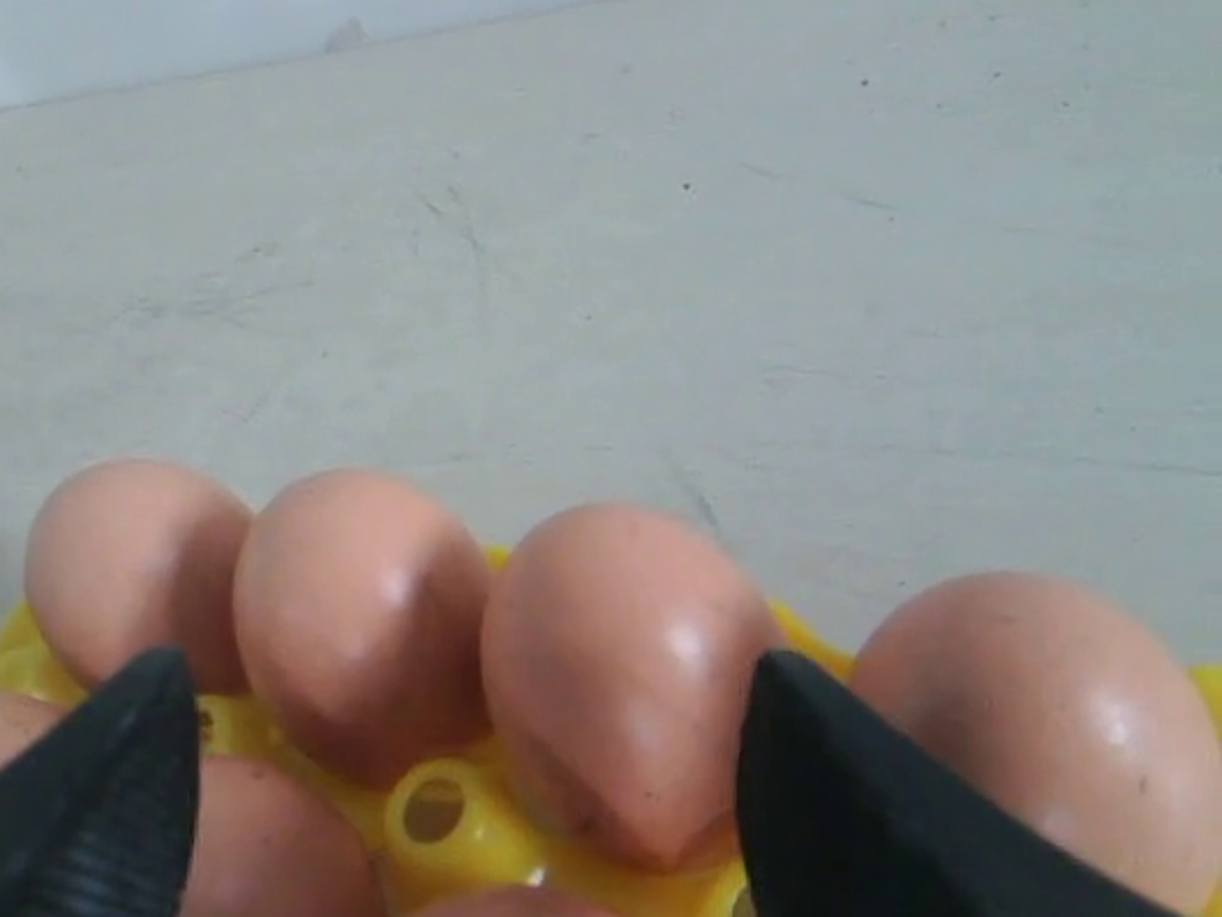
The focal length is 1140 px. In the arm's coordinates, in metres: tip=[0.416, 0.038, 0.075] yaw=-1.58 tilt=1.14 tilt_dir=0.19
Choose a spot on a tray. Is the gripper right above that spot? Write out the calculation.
Tray: pixel (437, 807)
Spot straight below the gripper: (595, 877)
Error right in the picture ≈ -0.022 m
Error up in the picture ≈ 0.013 m
Picture right, in the arm's axes = (cos(yaw), sin(yaw)) = (cos(-1.58), sin(-1.58)) = (-0.009, -1.000)
Picture up, in the arm's axes = (-sin(yaw), cos(yaw)) = (1.000, -0.009)
Move = error right × picture right + error up × picture up = -0.022 × (-0.009, -1.000) + 0.013 × (1.000, -0.009) = (0.013, 0.022) m
Target = tip + move = (0.416, 0.038) + (0.013, 0.022) = (0.429, 0.060) m
Length of the move = √(0.013² + 0.022²) = 0.026 m
Lined up (within 0.02 m)? 0.026 ≥ 0.02, so no
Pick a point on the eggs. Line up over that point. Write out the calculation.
Eggs: pixel (622, 682)
Spot straight below the gripper: (595, 877)
Error right in the picture ≈ 0.011 m
Error up in the picture ≈ 0.015 m
Picture right, in the arm's axes = (cos(yaw), sin(yaw)) = (cos(-1.58), sin(-1.58)) = (-0.009, -1.000)
Picture up, in the arm's axes = (-sin(yaw), cos(yaw)) = (1.000, -0.009)
Move = error right × picture right + error up × picture up = 0.011 × (-0.009, -1.000) + 0.015 × (1.000, -0.009) = (0.015, -0.011) m
Target = tip + move = (0.416, 0.038) + (0.015, -0.011) = (0.431, 0.027) m
Length of the move = √(0.015² + (-0.011)²) = 0.019 m
Lined up before the move (within 0.02 m)? 0.019 < 0.02, so yes
